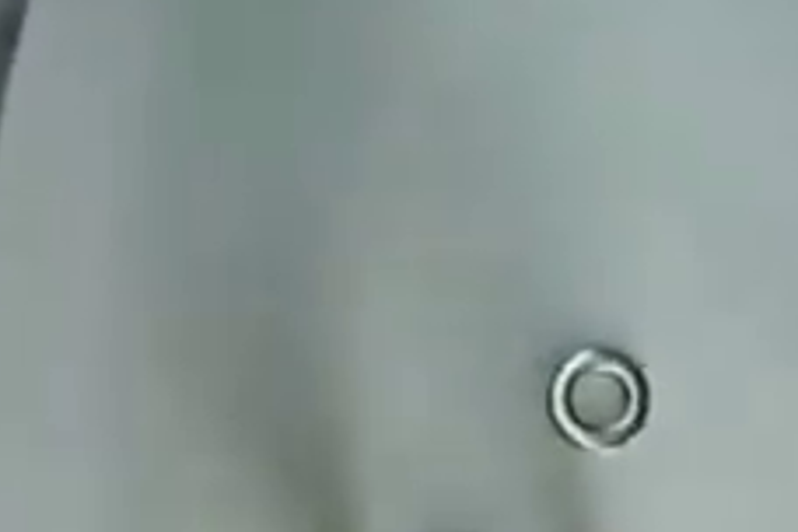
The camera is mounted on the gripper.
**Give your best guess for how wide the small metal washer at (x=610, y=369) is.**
1.8cm

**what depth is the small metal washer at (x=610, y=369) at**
13.4cm

